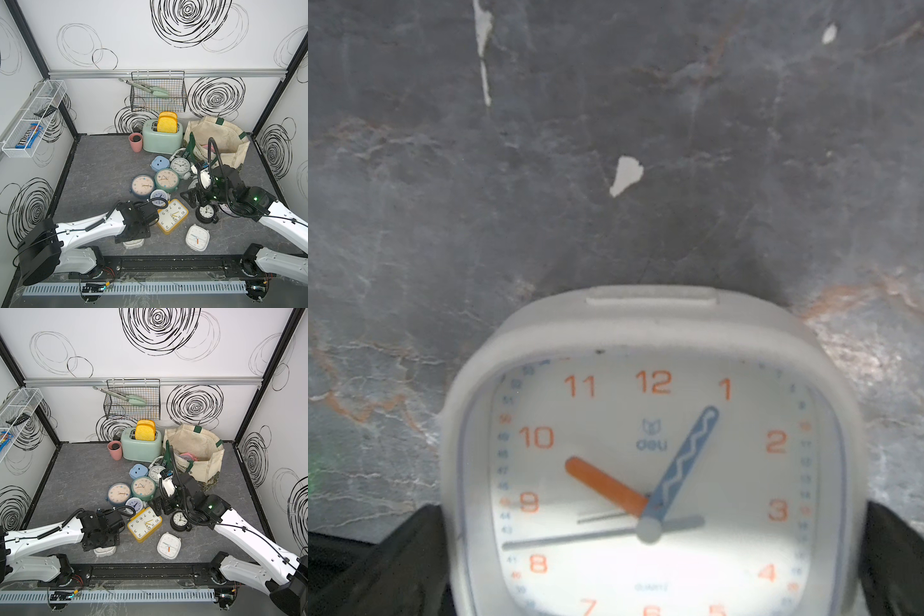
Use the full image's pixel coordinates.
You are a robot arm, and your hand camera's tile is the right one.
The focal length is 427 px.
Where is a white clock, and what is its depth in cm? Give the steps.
Pixel: (652, 474)
Endpoints: (439, 470), (866, 470)
Apparent size = 866 - 439 = 427 px
Actual size ~ 8.5 cm
Depth = focal length * actual size / apparent size = 427 * 8.5 / 427 = 8.5 cm
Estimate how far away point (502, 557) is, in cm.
9.5
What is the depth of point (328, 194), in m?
0.112
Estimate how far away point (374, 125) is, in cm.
10.7
